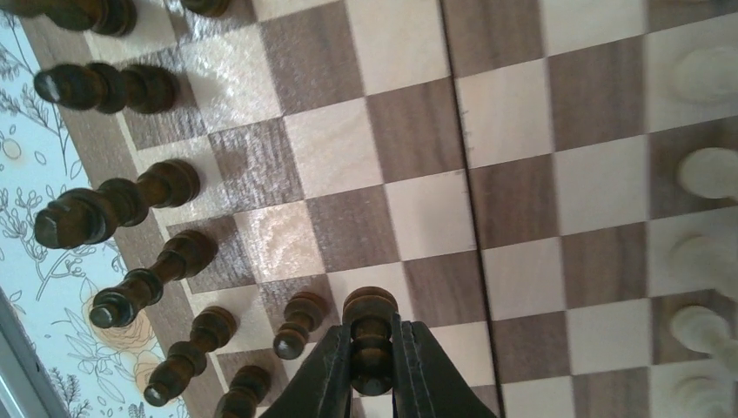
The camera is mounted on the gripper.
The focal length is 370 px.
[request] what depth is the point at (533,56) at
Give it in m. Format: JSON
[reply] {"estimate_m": 0.12}
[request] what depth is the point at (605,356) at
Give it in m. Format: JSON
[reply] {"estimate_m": 0.15}
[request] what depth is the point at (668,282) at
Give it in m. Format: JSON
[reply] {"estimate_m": 0.14}
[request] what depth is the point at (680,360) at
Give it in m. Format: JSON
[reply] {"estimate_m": 0.14}
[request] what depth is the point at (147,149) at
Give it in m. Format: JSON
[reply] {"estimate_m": 0.14}
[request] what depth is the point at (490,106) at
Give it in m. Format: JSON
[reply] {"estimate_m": 0.12}
